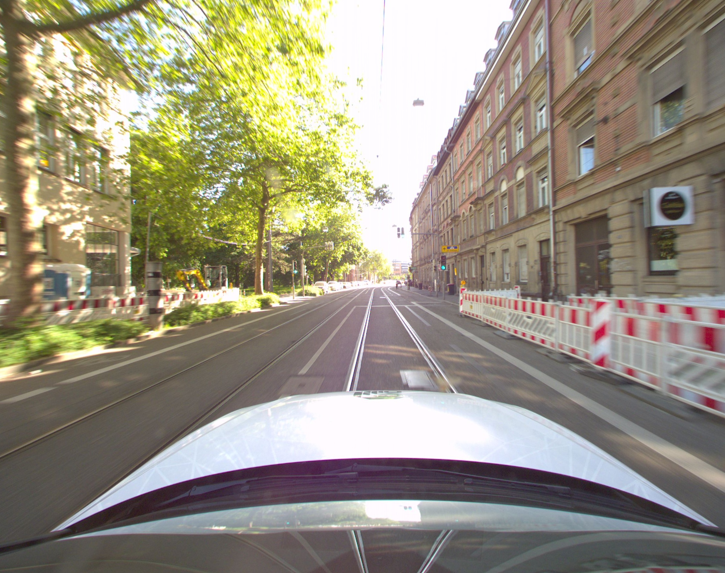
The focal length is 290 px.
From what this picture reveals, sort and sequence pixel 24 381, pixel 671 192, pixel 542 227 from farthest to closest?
1. pixel 542 227
2. pixel 671 192
3. pixel 24 381

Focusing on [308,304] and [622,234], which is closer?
[622,234]

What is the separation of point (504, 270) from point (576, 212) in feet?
23.4

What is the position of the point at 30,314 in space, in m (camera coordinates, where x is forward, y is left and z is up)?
(6.64, 7.11, -0.59)

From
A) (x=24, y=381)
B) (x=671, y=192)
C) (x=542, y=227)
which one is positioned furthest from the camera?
(x=542, y=227)

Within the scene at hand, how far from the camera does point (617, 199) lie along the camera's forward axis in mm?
8897

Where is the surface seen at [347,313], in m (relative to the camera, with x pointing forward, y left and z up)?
(14.01, 0.66, -1.26)

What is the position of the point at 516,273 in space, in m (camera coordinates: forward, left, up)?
(15.84, -8.45, 0.71)

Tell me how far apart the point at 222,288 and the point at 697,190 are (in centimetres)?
2096

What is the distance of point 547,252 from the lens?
13.4 m

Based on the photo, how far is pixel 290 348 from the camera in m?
7.00

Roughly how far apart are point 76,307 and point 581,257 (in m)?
16.9

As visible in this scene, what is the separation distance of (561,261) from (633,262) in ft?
10.7

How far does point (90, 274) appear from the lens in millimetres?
13216

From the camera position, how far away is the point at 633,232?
27.8 ft

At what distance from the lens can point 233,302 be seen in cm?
1609

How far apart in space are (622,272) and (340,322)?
9378mm

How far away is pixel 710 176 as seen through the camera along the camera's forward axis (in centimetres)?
643

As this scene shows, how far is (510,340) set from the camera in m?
7.27

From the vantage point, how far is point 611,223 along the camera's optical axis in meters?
9.15

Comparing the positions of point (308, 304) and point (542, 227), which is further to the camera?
point (308, 304)

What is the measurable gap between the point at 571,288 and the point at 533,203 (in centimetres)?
461

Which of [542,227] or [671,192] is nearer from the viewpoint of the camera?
[671,192]
